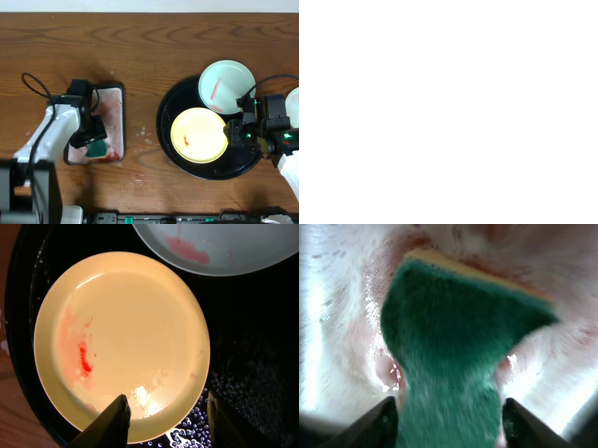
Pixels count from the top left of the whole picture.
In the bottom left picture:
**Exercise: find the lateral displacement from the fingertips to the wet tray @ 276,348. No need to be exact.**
Right by 10 cm

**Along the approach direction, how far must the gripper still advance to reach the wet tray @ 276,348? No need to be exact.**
Around 8 cm

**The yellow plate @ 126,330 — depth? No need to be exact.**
Around 21 cm

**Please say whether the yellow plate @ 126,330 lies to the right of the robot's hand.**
Nope

